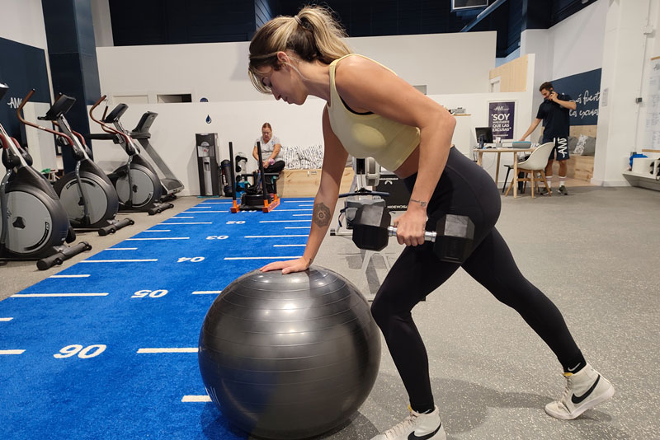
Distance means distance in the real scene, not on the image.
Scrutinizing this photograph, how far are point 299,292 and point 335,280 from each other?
0.55ft

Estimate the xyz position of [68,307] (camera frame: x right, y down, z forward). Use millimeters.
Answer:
(-1690, 567, 2916)

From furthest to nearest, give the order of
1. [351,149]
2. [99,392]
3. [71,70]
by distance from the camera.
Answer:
[71,70] > [99,392] > [351,149]

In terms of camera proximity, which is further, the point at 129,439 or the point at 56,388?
the point at 56,388

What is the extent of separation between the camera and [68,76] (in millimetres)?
6676

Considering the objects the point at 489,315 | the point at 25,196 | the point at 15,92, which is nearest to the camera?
the point at 489,315

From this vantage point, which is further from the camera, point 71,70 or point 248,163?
point 248,163

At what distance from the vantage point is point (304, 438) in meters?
1.49

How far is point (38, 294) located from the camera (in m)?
3.21

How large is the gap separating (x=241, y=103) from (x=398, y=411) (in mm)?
7111

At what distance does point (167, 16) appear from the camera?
12.2 m

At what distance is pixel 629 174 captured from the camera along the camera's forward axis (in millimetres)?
7508

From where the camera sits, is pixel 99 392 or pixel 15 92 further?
pixel 15 92

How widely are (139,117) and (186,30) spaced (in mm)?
5368

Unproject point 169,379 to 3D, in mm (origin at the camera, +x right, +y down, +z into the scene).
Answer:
(-703, 700, 1981)

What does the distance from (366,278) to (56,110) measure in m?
3.77

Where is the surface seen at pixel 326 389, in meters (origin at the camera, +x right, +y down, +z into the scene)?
(-0.01, 0.51, 1.35)

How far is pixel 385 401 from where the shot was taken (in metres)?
1.77

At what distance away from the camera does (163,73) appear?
33.3 feet

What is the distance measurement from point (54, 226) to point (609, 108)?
318 inches

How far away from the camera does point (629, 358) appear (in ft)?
6.75

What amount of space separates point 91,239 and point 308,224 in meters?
2.41

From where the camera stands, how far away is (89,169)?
507cm
